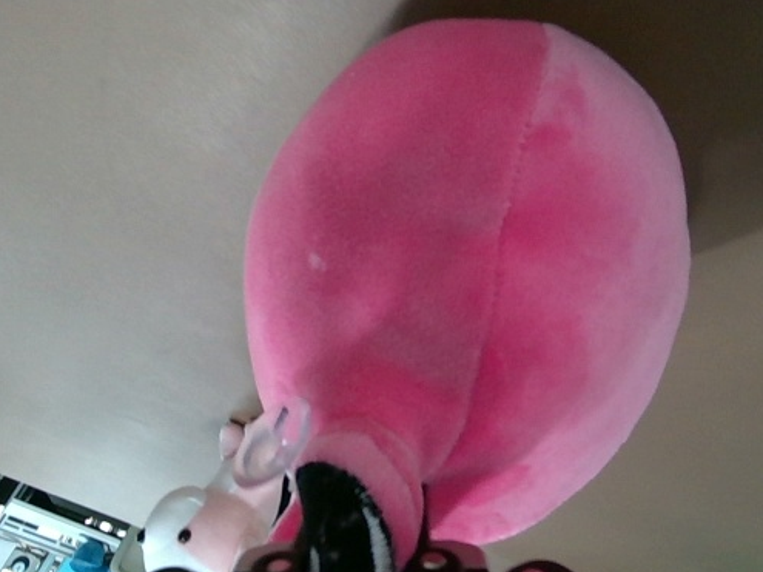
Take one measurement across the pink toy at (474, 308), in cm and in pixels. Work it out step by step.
Physical size ~ 14.2 cm
Opposite edges: (425, 25), (513, 533)
Size in pixels = sqrt((513 - 425)**2 + (533 - 25)**2) = 516 px
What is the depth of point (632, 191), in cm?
15.3
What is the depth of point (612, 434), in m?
0.170
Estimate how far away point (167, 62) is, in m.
0.254
